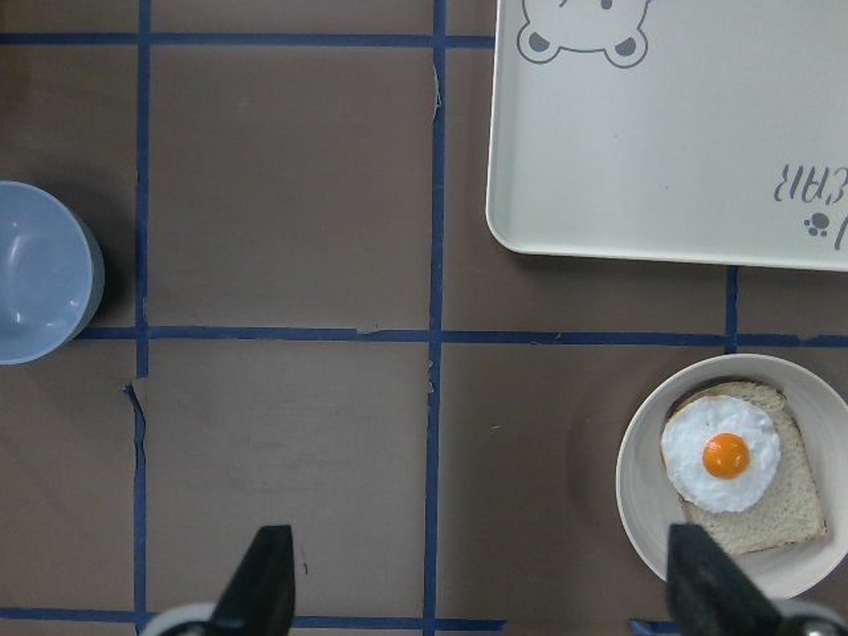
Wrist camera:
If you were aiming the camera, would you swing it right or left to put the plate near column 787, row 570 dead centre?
right
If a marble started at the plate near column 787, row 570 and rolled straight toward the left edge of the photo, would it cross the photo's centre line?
yes
